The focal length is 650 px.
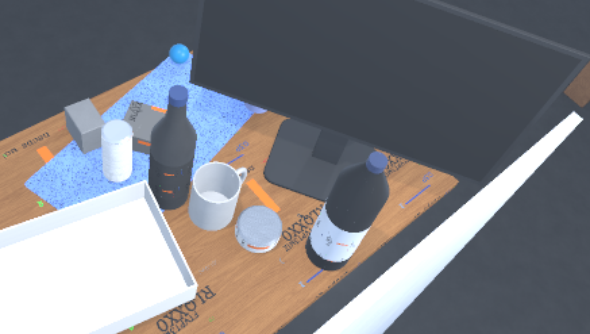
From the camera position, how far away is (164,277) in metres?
1.14

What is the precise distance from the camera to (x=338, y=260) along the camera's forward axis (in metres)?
1.18

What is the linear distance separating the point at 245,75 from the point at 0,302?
0.56 m

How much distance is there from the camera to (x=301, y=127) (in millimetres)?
1373

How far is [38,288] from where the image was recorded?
3.558 feet

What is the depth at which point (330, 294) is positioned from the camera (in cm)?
205.6

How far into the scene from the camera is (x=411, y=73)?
3.507ft

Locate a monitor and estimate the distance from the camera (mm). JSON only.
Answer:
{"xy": [365, 65], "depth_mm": 1082}

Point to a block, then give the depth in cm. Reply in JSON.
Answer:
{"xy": [84, 125], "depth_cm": 119.4}

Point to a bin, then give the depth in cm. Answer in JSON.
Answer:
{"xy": [73, 277], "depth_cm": 110.6}

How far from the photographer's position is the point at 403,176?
4.499ft

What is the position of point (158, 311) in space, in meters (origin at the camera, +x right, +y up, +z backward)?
(-0.226, -0.239, -1.094)

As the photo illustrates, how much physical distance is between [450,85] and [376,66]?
12.6 centimetres

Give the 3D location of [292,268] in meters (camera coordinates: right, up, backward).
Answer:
(-0.004, -0.185, -1.204)

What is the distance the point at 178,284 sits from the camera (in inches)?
44.81

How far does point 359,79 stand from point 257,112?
33.1cm

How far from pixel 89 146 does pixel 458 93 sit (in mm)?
683

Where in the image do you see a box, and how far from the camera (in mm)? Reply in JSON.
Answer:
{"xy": [142, 123], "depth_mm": 1246}
